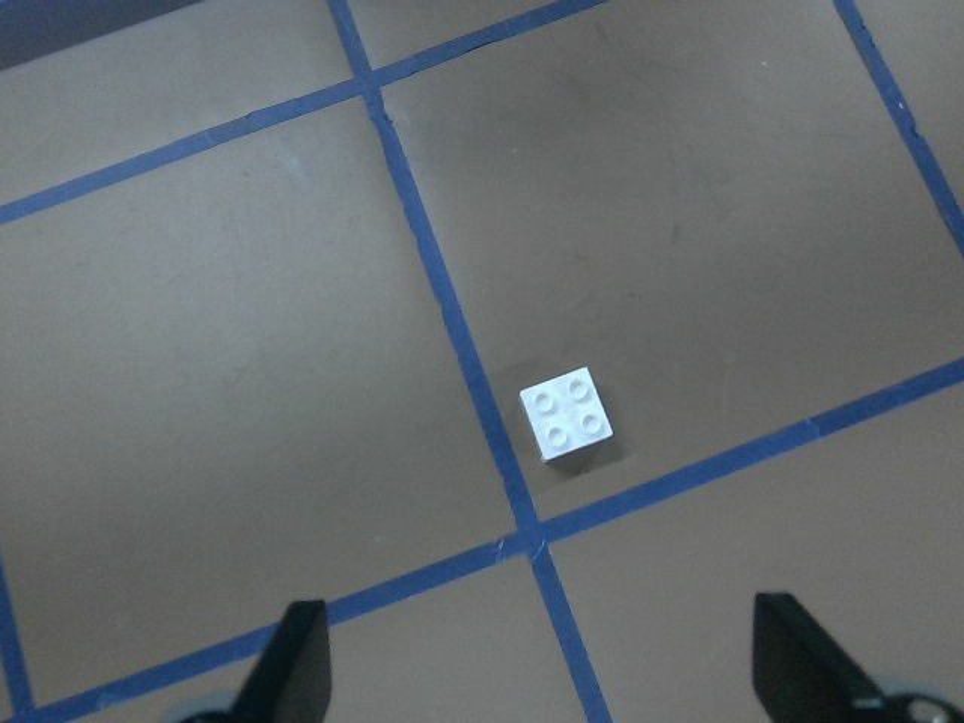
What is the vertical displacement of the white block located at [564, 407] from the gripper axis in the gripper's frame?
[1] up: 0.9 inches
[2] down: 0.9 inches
1
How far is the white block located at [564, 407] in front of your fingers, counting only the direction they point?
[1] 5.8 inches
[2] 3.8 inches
1
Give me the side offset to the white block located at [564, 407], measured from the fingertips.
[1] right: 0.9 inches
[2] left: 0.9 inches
1
